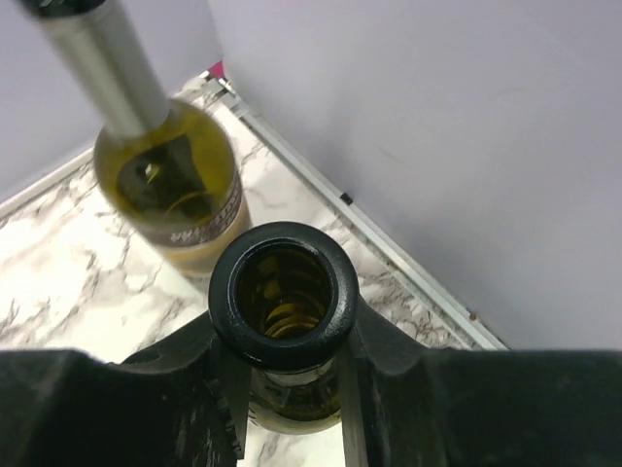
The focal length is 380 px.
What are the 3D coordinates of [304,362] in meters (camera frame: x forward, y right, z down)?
(0.092, -0.002, 0.030)

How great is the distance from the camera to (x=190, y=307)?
359 millimetres

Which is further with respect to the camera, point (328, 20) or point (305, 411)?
point (328, 20)

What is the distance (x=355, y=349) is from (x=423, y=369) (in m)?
0.046

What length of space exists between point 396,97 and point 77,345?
0.347 m

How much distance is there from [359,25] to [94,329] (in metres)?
0.341

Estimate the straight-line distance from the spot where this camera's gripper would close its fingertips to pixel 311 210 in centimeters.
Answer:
25.8

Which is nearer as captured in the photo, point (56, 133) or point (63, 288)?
point (63, 288)

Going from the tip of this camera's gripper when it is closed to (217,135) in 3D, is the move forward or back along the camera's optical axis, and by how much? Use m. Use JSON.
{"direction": "forward", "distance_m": 0.050}

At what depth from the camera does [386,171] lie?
1.187 ft

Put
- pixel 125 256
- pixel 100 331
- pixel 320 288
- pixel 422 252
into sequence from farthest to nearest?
pixel 422 252
pixel 125 256
pixel 100 331
pixel 320 288

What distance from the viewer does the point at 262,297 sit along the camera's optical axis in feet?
0.405

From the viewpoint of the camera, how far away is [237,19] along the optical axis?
38.9 cm

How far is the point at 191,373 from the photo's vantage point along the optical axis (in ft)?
0.230

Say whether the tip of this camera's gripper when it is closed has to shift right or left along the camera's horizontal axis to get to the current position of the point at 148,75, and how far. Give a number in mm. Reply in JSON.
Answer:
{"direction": "left", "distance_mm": 59}

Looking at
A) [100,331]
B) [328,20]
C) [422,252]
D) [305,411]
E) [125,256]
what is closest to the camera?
[305,411]

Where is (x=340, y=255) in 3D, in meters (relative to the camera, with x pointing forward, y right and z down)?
(0.105, 0.007, 0.005)

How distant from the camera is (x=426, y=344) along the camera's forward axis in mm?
356

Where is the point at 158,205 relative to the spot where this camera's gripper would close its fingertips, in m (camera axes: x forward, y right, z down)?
(0.042, -0.072, -0.035)

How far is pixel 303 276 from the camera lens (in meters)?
0.120

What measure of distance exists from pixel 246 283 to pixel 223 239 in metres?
0.137

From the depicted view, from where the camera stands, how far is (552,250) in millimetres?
261

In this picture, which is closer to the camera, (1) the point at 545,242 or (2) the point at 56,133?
(1) the point at 545,242

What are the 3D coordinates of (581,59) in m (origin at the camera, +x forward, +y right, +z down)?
(0.174, 0.124, -0.081)

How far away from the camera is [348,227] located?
40.1 cm

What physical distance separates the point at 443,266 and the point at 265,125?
10.24 inches

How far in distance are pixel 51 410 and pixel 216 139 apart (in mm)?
174
